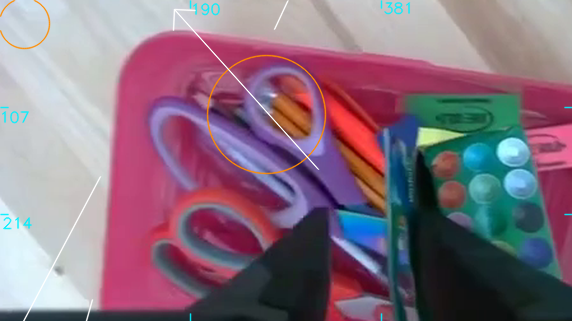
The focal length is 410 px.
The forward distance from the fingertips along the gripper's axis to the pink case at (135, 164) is 69 mm.
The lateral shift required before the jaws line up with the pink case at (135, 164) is 97 mm left.
